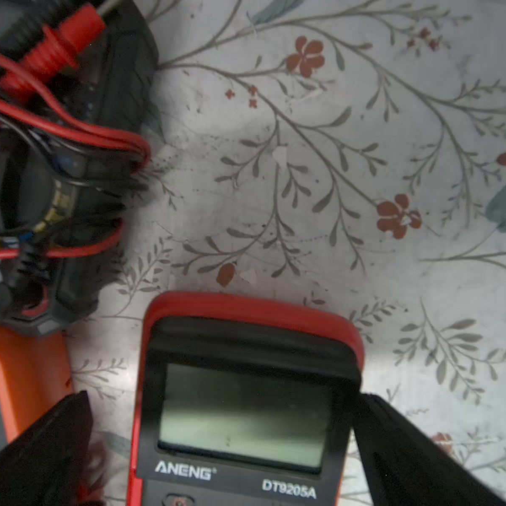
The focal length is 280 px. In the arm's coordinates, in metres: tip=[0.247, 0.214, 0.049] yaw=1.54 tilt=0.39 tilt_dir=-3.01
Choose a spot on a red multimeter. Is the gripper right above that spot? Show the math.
Red multimeter: pixel (244, 420)
Spot straight below the gripper: (229, 393)
Error right in the image ≈ 0.005 m
Error up in the image ≈ -0.011 m
Image right, in the arm's axes = (cos(yaw), sin(yaw)) = (cos(1.54), sin(1.54)) = (0.031, 1.000)
Image up, in the arm's axes = (-sin(yaw), cos(yaw)) = (-1.000, 0.031)
Move = error right × image right + error up × image up = 0.005 × (0.031, 1.000) + (-0.011) × (-1.000, 0.031) = (0.011, 0.005) m
Goal = tip + move = (0.247, 0.214) + (0.011, 0.005) = (0.258, 0.219) m
Distance to move = √(0.011² + 0.005²) = 0.012 m
Lined up (within 0.02 m)? 0.012 < 0.02, so yes
